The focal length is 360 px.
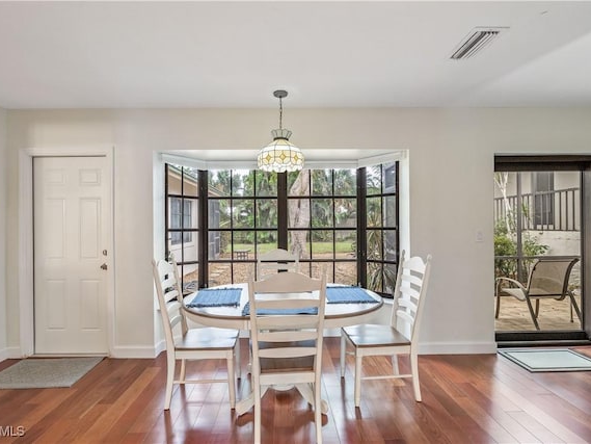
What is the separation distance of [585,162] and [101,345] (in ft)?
17.3

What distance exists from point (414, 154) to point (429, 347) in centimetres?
191

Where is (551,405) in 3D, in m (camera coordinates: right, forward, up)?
(1.77, 2.54, -1.27)

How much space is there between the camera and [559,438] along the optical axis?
214 cm

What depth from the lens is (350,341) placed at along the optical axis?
261 cm

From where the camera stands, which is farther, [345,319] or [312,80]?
[312,80]

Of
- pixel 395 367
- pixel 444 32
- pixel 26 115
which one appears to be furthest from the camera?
pixel 26 115

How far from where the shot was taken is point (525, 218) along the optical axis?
3.85 m

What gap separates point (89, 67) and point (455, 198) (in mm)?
3350

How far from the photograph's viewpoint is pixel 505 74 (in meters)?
2.82

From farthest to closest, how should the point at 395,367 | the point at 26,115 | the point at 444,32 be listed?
the point at 26,115
the point at 395,367
the point at 444,32

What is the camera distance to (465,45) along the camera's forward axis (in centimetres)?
232

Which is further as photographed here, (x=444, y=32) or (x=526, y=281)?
(x=526, y=281)

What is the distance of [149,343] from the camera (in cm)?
344

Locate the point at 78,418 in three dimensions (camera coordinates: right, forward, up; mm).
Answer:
(-1426, 2309, -1288)

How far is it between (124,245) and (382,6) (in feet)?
9.70

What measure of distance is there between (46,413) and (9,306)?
1564 millimetres

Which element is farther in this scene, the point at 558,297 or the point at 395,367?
the point at 558,297

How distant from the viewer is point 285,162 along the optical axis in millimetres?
2665

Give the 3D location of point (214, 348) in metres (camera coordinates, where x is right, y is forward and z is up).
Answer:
(-0.55, 2.39, -0.85)

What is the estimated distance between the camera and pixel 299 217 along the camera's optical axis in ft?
13.3

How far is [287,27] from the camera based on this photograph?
207 centimetres

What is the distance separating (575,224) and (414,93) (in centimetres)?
236
